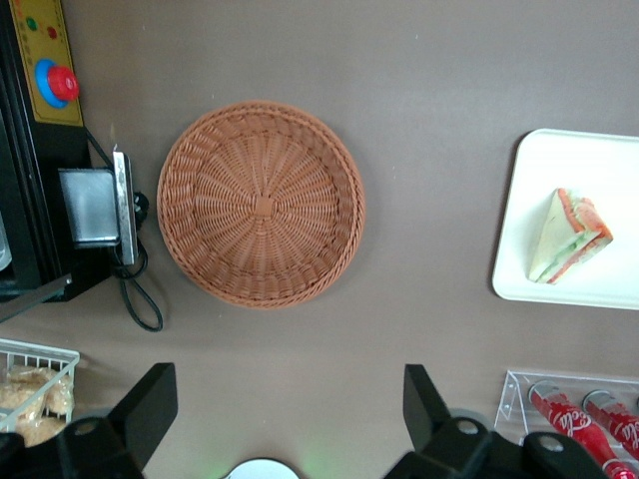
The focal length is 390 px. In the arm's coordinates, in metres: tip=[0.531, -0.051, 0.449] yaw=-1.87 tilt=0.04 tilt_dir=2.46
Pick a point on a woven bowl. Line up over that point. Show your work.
Woven bowl: at (261, 190)
Going straight down, the gripper lands at: (317, 220)
Offset right in the picture ≈ -0.081 m
Offset up in the picture ≈ 0.047 m
Picture right, in the arm's axes = (cos(yaw), sin(yaw)) = (cos(-1.87), sin(-1.87)) = (-0.295, -0.956)
Picture up, in the arm's axes = (-sin(yaw), cos(yaw)) = (0.956, -0.295)
Move = offset right × picture right + offset up × picture up = -0.081 × (-0.295, -0.956) + 0.047 × (0.956, -0.295) = (0.069, 0.064) m
Goal = tip + move = (0.531, -0.051) + (0.069, 0.064) = (0.600, 0.013) m
Distance to move = √(0.069² + 0.064²) = 0.094 m
Lined up before the move (within 0.02 m)? 0.094 ≥ 0.02, so no
